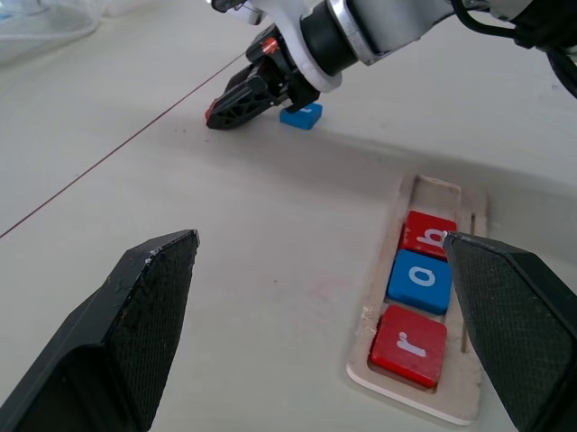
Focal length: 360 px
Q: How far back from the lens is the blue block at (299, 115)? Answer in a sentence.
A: That's 12.3 inches.
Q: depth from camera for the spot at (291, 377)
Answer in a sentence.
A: Its depth is about 6.6 inches.
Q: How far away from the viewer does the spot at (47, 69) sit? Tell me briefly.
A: 14.9 inches, roughly.
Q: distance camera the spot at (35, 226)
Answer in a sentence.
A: The spot at (35, 226) sits about 8.9 inches away.
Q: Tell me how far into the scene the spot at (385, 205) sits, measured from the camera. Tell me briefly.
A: Around 9.9 inches.
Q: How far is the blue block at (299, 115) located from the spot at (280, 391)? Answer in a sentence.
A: They're about 9.0 inches apart.
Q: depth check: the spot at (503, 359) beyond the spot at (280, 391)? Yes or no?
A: No
